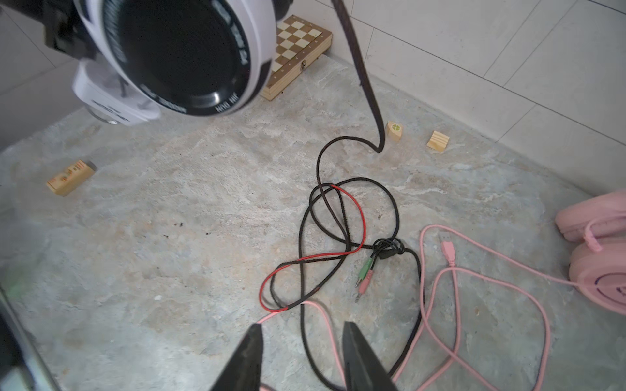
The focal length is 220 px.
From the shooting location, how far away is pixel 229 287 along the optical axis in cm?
31.3

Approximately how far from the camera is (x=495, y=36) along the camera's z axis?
36.6 cm

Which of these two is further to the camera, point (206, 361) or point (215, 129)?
point (215, 129)

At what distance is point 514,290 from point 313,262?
29.5 cm

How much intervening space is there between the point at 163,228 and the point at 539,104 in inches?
26.10

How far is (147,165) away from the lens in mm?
394

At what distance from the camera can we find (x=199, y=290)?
1.018 ft

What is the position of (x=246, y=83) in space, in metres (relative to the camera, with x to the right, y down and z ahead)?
(-0.032, -0.069, 0.128)

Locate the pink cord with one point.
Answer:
(448, 252)

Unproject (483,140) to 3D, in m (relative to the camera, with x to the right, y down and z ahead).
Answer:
(0.362, -0.129, 0.437)

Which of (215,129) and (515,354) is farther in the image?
(215,129)

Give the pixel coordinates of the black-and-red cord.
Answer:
(390, 248)

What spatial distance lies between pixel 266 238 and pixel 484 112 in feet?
1.605

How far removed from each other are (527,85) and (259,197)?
19.42 inches

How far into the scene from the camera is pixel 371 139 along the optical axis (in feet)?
1.416

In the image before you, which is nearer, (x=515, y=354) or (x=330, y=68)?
(x=515, y=354)

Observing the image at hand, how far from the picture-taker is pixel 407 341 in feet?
0.949

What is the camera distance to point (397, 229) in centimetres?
35.0

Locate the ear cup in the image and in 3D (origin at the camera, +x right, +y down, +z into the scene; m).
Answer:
(176, 50), at (-0.065, -0.078, 0.114)

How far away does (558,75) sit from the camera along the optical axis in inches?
13.70
